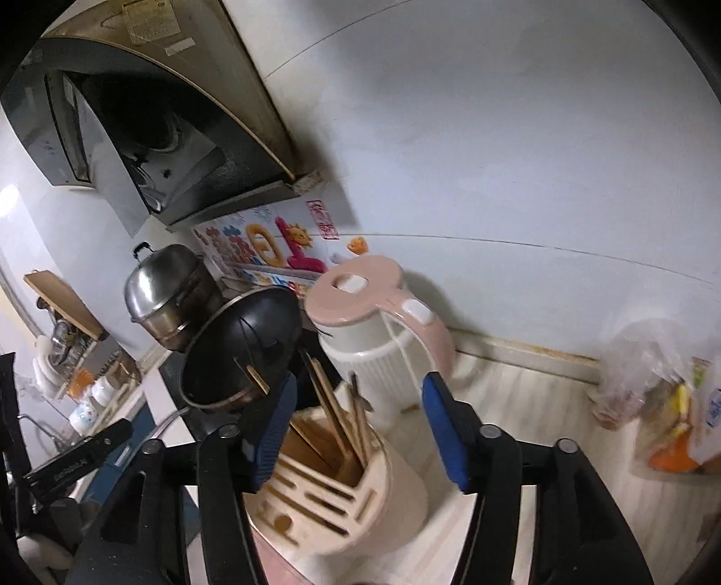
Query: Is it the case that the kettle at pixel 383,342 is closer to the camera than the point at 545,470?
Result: no
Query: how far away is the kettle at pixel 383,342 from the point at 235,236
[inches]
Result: approximately 24.2 in
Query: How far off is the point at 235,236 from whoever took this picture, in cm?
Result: approximately 72.9 cm
